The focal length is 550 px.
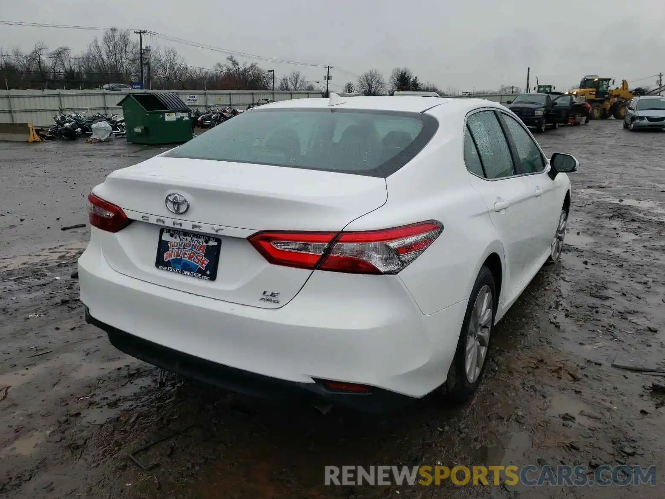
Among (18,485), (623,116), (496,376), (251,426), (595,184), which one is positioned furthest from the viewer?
(623,116)

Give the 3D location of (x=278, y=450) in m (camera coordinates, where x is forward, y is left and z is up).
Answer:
(2.63, 0.26, -0.96)

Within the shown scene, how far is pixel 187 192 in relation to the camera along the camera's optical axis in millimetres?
2358

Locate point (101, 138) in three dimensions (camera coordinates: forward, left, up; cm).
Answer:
(2393, 1005, 480)

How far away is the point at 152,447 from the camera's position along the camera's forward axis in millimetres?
2639

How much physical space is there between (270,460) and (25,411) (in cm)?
139

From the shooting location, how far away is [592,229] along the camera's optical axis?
7.29 meters

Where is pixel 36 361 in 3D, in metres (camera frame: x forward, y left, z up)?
(3.46, 1.86, -0.71)

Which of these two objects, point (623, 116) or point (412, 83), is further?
point (412, 83)

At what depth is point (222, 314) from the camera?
7.43 ft

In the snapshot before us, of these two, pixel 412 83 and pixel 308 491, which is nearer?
pixel 308 491

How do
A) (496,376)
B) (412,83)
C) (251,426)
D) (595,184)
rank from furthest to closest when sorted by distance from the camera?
(412,83) > (595,184) > (496,376) > (251,426)

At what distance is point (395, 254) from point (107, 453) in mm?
1661

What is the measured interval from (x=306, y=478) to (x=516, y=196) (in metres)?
2.13

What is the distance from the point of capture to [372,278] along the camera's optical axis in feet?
6.98

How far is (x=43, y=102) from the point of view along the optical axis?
32.5 meters

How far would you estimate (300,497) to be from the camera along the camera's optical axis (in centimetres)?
233

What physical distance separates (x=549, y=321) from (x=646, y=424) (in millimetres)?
1389

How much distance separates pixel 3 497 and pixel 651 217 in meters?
8.46

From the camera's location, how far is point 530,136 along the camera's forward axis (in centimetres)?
434

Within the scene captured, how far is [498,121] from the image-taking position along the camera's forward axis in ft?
12.4

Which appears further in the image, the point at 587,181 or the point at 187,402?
the point at 587,181

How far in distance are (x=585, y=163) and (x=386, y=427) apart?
14.5 meters
